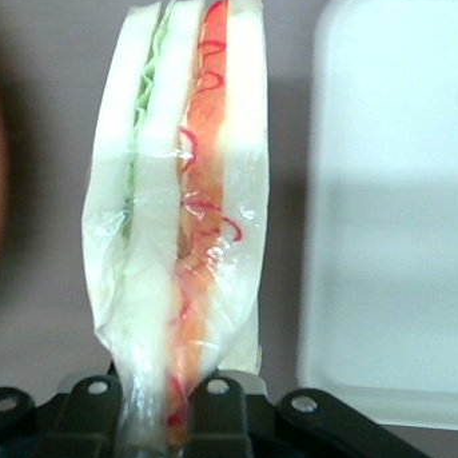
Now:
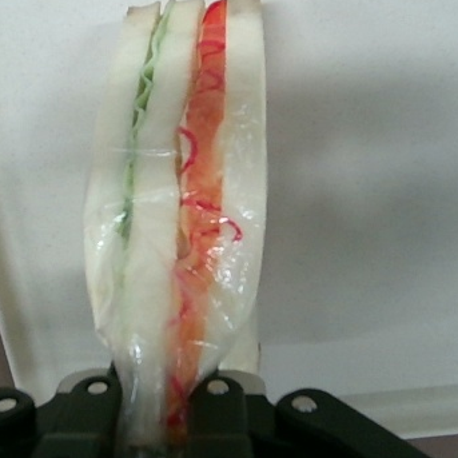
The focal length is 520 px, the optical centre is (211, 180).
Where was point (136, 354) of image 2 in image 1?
moved
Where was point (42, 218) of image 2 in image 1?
[352, 220]
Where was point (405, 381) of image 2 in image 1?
out of view
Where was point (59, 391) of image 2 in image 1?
on the gripper
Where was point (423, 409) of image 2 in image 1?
out of view
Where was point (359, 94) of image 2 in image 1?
out of view
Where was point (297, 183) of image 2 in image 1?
out of view
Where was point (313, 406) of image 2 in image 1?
on the gripper
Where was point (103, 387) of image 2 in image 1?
on the gripper
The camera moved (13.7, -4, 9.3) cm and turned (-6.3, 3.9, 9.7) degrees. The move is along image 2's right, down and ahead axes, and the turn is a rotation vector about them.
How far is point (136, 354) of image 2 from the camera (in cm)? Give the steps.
Same point in image 1: it moved, so can't triangulate
Depth ~ 11.5 cm
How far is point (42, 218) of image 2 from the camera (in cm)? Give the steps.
Same point in image 1: (352, 220)
Lens distortion: small
Corrected for the turn = (352, 220) rotated by (6.3, -3.9, -9.7) degrees = (315, 142)
Shift in x = 315 - 42 = 273 px
Pixels from centre = 315 - 211 = 104 px
Depth = (focal length * move right - pixels from centre * move ahead) / shift = (520 * 13.7 - 104 * 9.3) / 273 = (7124 - 967.2) / 273 = 6156.8 / 273 = 22.6 cm
